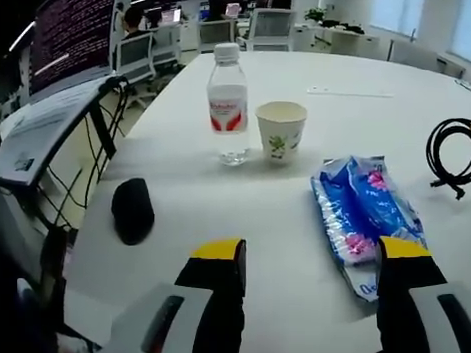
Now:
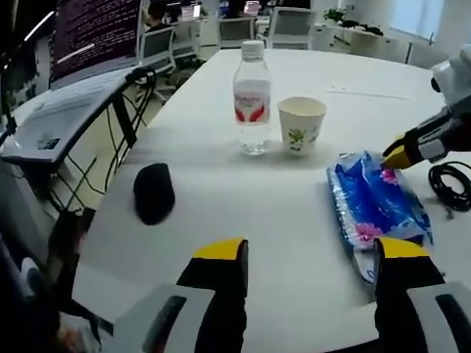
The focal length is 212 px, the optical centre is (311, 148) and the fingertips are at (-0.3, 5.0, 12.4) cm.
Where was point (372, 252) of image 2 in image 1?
[365, 262]
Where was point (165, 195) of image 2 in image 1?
[144, 213]
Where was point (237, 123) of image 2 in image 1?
[214, 132]
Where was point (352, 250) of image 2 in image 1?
[342, 264]
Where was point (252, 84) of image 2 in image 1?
[227, 90]
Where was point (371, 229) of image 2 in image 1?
[361, 241]
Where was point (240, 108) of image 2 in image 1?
[216, 116]
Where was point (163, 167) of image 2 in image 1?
[140, 182]
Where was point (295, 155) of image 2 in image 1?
[277, 163]
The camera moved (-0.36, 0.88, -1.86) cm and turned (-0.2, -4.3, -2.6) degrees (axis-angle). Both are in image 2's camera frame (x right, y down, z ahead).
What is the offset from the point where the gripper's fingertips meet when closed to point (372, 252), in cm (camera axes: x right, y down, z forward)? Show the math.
Same point in image 1: (365, 262)
Lens distortion: too large to triangulate
Depth ≈ 20.7 cm
Right of the camera ≈ 6.8 cm
Down from the camera ≈ 11.5 cm
From the fingertips = (right, down, depth) - fingertips = (6.8, 11.5, 20.7) - (-0.3, 5.0, 12.4) = (7.1, 6.5, 8.3) cm
Would closing now pinch that exact spot? no
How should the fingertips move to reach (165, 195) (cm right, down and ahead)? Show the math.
Same point in image 1: (144, 213)
Lens distortion: too large to triangulate
Depth ≈ 23.0 cm
Right of the camera ≈ -19.5 cm
Down from the camera ≈ 6.3 cm
From the fingertips = (right, down, depth) - fingertips = (-19.5, 6.3, 23.0) - (-0.3, 5.0, 12.4) = (-19.2, 1.3, 10.6) cm
Would closing now pinch that exact spot? no
